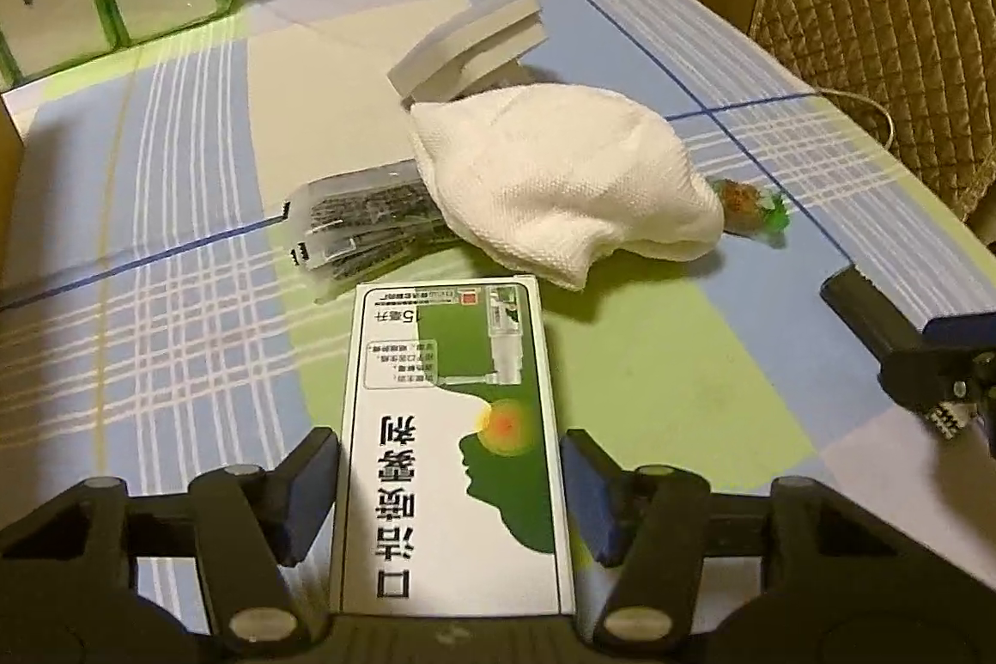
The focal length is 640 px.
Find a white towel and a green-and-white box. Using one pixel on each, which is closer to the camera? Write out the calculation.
White towel: at (555, 179), depth ≈ 20.1 cm
Green-and-white box: at (452, 454), depth ≈ 15.0 cm
Comparison: 15.0 < 20.1
Closer: green-and-white box
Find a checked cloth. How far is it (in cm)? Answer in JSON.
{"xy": [169, 343], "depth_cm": 22.2}
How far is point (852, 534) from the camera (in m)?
0.073
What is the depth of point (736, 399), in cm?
19.8
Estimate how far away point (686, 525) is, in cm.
8.2
